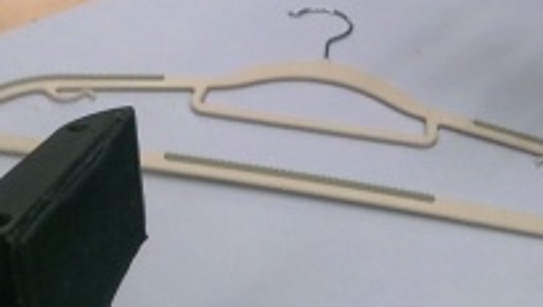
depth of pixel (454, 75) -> approx. 400mm
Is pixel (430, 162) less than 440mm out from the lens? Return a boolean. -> true
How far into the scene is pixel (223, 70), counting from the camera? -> approx. 395mm
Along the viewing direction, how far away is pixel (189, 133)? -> approx. 347mm
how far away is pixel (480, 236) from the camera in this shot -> approx. 294mm
